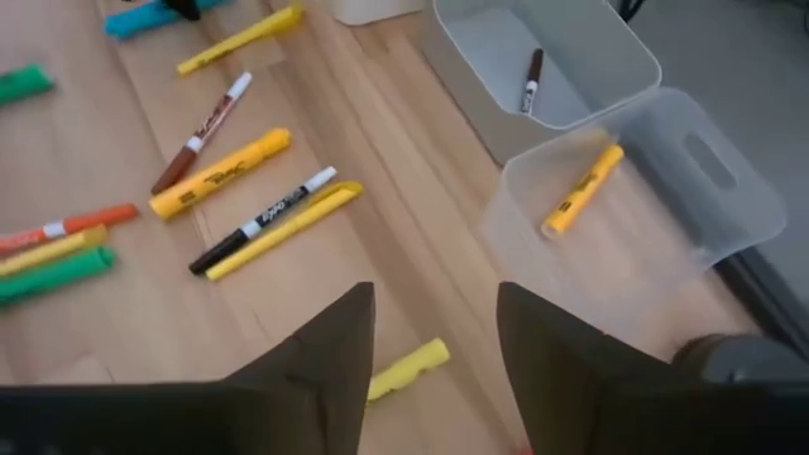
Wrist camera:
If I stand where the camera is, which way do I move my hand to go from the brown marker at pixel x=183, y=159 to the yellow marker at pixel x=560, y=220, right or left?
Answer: right
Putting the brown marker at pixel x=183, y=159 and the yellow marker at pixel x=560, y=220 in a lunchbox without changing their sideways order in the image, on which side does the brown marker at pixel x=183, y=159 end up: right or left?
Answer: left
